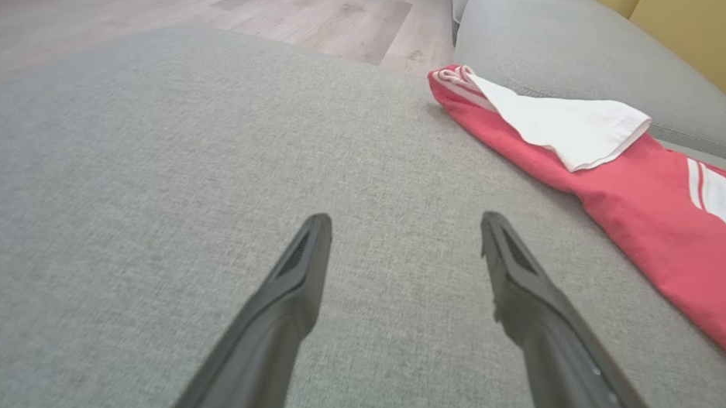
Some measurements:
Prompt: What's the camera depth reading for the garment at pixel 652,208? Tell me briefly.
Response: It's 22.4 cm away.

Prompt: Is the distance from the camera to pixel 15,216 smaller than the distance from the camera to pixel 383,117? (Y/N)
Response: Y.

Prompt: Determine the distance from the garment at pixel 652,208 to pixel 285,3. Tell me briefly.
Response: I get 181.6 cm.

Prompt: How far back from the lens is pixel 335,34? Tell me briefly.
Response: 151.6 cm, roughly.

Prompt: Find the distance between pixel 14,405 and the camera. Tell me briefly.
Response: About 14.1 cm.

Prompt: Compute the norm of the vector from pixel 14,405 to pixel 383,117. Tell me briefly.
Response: Estimated: 25.9 cm.

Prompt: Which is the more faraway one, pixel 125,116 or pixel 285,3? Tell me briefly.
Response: Pixel 285,3 is farther.

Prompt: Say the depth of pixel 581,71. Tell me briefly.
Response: I'd estimate 58.2 cm.

